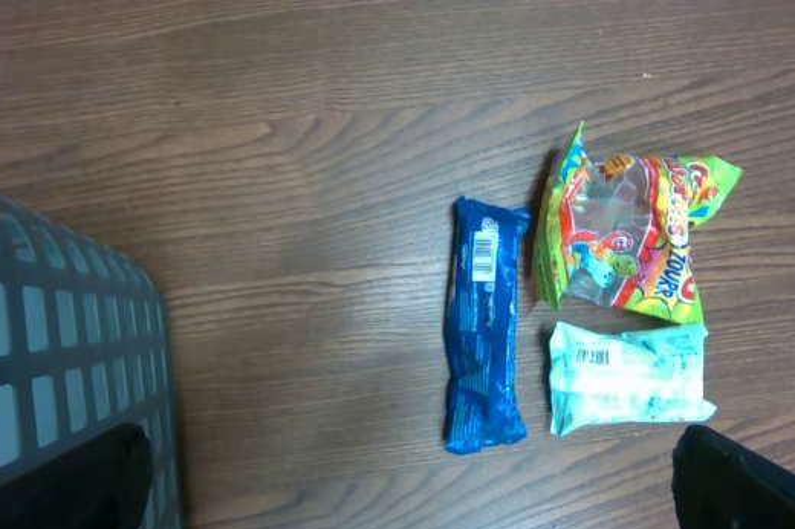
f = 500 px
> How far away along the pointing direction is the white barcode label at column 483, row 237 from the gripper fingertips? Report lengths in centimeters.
around 26.8 centimeters
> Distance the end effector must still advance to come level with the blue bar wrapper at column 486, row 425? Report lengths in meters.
around 0.201 meters
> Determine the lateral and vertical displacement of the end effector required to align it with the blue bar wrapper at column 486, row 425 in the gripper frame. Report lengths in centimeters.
5.8 centimeters to the right, 18.0 centimeters down
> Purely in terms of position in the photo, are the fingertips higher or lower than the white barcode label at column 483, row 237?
lower
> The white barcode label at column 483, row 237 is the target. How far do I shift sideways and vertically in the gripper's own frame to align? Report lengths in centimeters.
5.7 centimeters to the right, 6.2 centimeters down
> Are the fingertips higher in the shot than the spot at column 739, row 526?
yes
